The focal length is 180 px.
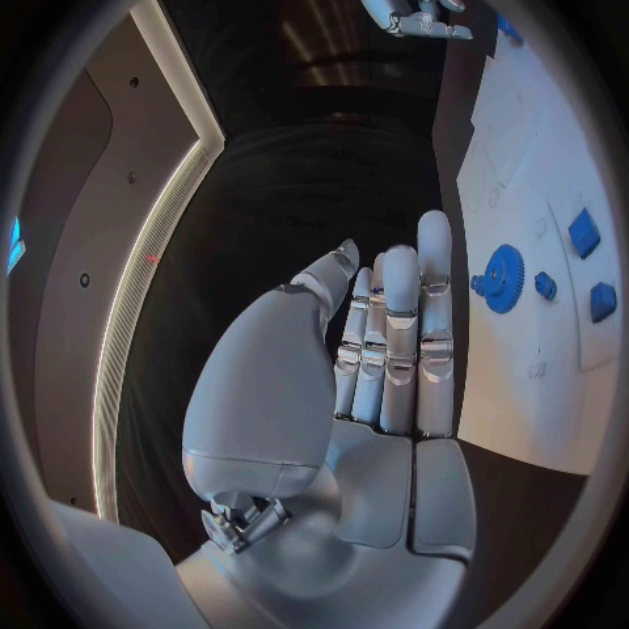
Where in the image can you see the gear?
(502, 277)

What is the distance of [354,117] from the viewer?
895mm

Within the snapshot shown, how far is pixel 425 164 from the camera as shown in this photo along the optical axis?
0.67 metres

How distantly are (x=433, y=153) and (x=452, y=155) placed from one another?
63.9 centimetres

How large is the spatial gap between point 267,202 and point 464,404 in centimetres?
98.9

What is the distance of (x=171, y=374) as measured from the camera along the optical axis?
73.3 centimetres

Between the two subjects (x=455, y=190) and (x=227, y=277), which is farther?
(x=227, y=277)

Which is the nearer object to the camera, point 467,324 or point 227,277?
point 467,324

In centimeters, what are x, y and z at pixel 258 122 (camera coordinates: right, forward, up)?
(-49.9, 113.5, 132.1)

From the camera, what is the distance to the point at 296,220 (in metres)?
0.76

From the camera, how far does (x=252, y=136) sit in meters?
1.15

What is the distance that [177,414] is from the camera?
2.210 ft

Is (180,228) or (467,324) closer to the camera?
(467,324)

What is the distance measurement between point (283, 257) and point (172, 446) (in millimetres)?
933

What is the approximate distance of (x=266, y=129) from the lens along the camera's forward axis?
1123 millimetres

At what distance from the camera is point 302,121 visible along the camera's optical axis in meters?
1.02

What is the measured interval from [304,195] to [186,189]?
1150 mm

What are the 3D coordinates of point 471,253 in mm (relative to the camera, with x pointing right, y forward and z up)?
(238, 208, 76)
